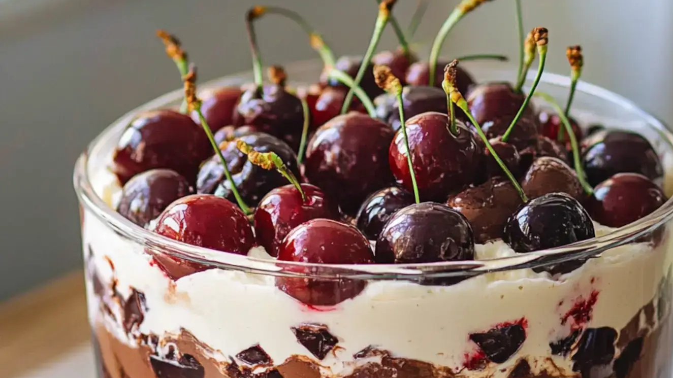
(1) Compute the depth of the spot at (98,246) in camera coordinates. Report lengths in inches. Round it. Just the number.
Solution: 21
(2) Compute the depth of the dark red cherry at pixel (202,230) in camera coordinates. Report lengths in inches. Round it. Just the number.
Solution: 20
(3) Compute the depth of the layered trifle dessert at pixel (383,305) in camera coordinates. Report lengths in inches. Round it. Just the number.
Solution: 19
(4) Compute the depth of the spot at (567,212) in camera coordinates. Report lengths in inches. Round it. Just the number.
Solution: 20
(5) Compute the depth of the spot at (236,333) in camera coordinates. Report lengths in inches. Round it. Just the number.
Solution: 20
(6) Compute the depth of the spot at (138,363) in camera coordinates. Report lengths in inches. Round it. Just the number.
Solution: 21
